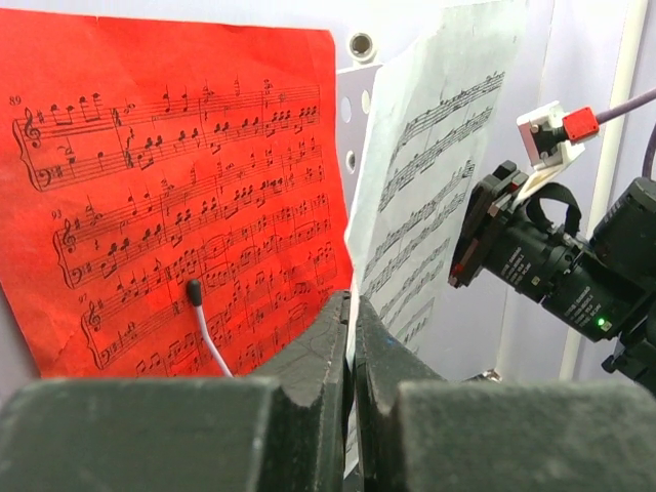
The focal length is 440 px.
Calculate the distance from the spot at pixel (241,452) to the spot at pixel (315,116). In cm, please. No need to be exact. 25
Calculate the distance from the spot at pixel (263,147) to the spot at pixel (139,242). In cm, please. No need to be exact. 8
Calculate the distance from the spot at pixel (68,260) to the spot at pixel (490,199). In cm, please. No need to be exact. 27
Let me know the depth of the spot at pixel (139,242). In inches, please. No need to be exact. 7
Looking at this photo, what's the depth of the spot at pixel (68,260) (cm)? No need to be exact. 15
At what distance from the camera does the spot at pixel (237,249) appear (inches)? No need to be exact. 9
